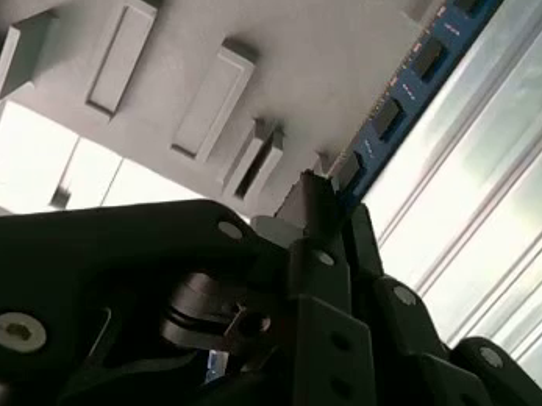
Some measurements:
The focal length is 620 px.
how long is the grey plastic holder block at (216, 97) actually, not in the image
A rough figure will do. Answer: Approx. 6 centimetres.
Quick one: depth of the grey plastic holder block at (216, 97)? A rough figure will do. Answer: Approx. 28 centimetres.
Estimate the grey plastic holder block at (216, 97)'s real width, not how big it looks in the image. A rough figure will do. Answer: Approx. 2 centimetres.
